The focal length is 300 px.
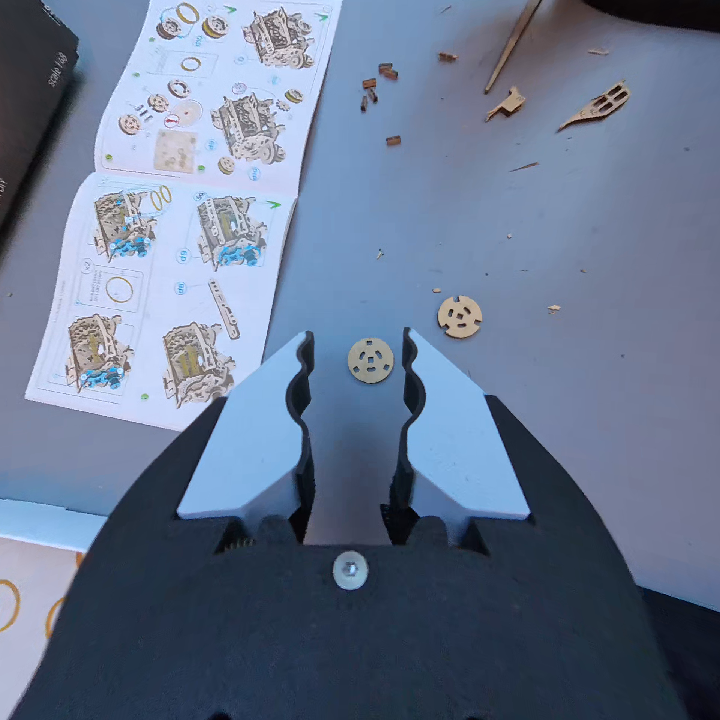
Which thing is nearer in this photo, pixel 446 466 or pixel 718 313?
pixel 446 466

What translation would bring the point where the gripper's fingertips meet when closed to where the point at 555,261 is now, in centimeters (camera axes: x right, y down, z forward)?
(11.3, -4.2, 2.1)

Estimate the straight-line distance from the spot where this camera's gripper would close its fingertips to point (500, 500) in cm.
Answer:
10.3

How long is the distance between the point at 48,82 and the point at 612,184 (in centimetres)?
35.8

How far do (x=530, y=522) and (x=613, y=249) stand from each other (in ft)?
0.601

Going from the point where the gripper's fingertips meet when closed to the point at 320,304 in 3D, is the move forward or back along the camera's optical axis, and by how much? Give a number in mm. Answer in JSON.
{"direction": "forward", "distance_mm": 28}

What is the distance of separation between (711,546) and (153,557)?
0.235 metres

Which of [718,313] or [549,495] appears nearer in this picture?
[549,495]

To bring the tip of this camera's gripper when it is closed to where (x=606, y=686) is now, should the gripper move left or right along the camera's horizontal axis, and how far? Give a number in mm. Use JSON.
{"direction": "right", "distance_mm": 32}

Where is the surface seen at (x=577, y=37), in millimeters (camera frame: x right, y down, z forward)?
(138, -205, 192)

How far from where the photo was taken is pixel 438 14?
0.202 m

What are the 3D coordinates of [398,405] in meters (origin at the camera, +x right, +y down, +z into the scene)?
(0.021, 0.026, 0.169)

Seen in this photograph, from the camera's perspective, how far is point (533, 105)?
0.617ft

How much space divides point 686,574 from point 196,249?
0.313 meters

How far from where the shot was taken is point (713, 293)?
0.539 ft

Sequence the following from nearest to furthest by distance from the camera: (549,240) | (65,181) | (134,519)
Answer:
(134,519)
(549,240)
(65,181)

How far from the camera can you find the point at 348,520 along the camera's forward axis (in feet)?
0.531

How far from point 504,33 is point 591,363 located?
219 mm

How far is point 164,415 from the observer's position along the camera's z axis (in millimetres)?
177

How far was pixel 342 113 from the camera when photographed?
197 mm

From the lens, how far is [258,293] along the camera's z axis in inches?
7.12

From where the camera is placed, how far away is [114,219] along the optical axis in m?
0.190

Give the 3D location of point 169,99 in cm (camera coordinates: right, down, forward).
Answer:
(-12.8, -17.4, 20.3)

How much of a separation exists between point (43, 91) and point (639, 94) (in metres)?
0.373

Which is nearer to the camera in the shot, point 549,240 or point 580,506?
point 580,506

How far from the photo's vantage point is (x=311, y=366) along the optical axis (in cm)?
13.1

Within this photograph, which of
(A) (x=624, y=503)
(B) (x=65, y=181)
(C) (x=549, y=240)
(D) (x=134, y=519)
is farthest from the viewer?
(B) (x=65, y=181)
